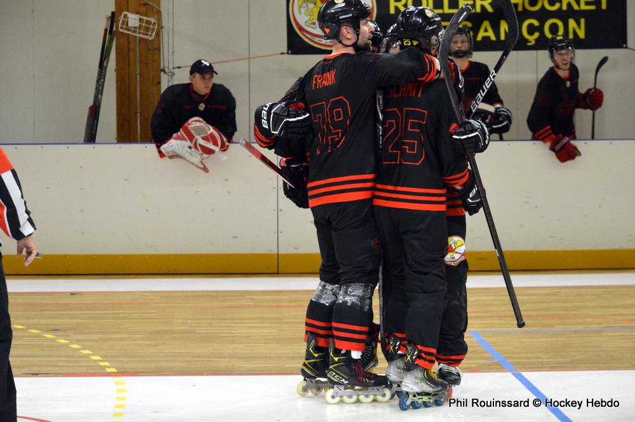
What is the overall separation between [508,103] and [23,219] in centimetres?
1296

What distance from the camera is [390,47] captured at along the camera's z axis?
7117mm

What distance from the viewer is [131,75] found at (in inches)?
653

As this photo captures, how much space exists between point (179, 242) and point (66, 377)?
22.6ft

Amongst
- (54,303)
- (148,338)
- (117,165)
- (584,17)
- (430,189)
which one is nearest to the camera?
(430,189)

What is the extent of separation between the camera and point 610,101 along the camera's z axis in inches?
711

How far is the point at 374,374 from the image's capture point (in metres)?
7.07

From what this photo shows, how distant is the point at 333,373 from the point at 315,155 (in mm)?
890

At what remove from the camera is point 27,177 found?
14.5 metres

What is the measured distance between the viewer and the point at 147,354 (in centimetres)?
874

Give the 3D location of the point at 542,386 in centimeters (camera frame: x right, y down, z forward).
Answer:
(94, 73, 725)

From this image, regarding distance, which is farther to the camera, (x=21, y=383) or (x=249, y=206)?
(x=249, y=206)

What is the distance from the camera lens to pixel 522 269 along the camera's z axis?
1477cm

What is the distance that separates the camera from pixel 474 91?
1423cm

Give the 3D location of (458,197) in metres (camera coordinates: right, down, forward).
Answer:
(0.57, -0.06, 7.07)

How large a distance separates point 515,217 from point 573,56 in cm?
148

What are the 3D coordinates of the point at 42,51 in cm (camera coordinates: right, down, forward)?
(-291, -169, 1831)

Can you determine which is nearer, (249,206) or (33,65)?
(249,206)

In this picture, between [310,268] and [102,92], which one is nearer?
[310,268]

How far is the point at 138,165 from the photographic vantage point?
571 inches

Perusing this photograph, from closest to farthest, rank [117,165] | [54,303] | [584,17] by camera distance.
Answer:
[54,303]
[117,165]
[584,17]

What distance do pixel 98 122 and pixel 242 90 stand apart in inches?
60.3

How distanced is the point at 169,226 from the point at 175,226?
0.16 feet
